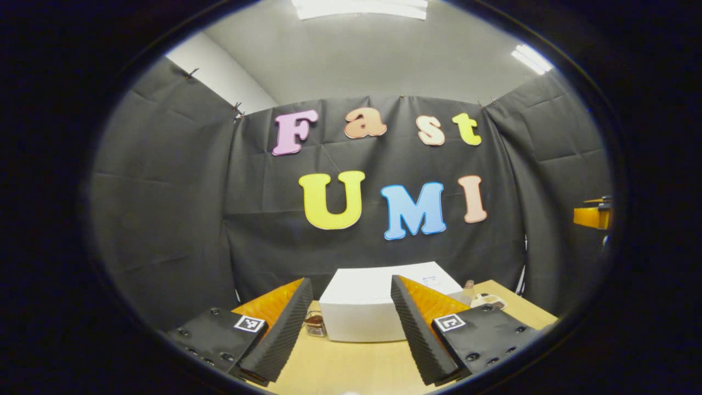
Estimate the distance from the camera to the apparently closed microwave at column 378, row 307. [cm]

approx. 42.0cm

What distance is the point at column 482, row 219 from the camera at? [cm]

approx. 88.4cm

For this photo, is the point at column 449, row 170 or the point at column 207, row 170 closer to the camera?

the point at column 207, row 170

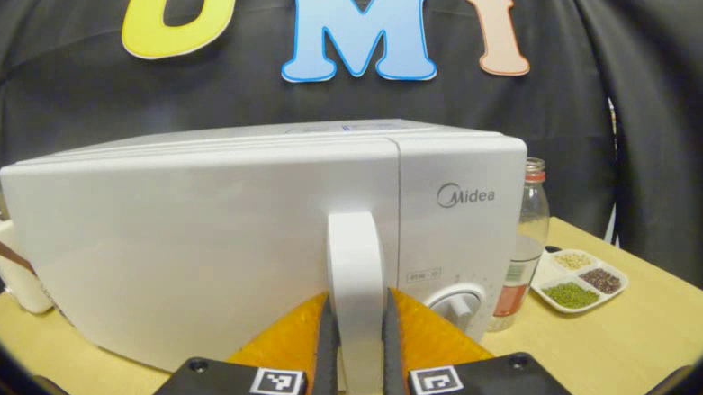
Estimate the distance from the camera to the still-closed microwave at column 186, row 239. [cm]

approx. 13.8cm

What distance is the point at column 286, row 370 from the camera at? [cm]

approx. 8.2cm

For this photo, is the point at column 501, row 75 or the point at column 392, row 237 closer to the camera?

the point at column 392, row 237

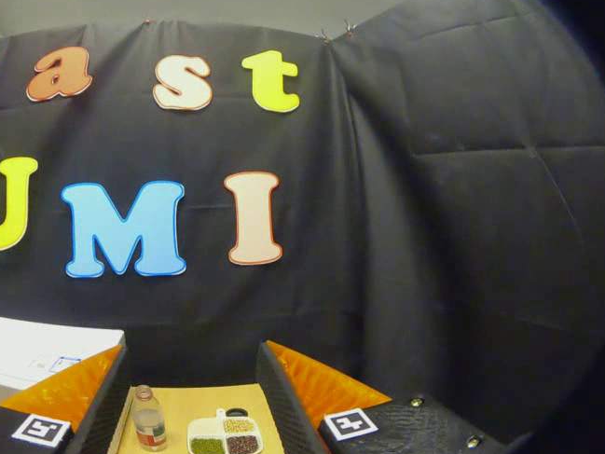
Estimate the distance from the camera to the microwave at column 9, row 360. [cm]

approx. 28.0cm

What distance is the small bottle at column 149, row 421 from the camera at? [cm]

approx. 37.0cm

For this photo, is the point at column 381, row 180 or the point at column 15, row 336 closer to the camera?

the point at column 15, row 336

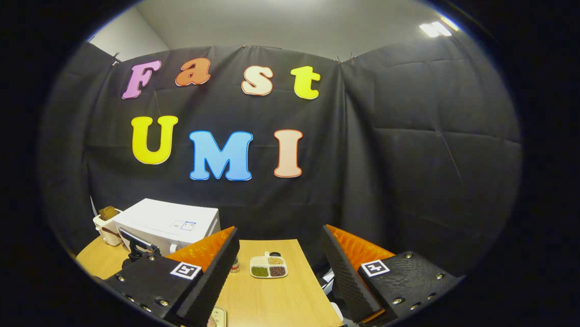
Estimate the distance from the camera to the microwave at column 168, row 224. [cm]

approx. 43.1cm

What distance is the point at column 208, row 71 from the camera at? [cm]

approx. 74.5cm

For this photo, is the point at column 311, row 157 or the point at column 388, row 168 closer to the camera?

the point at column 388, row 168

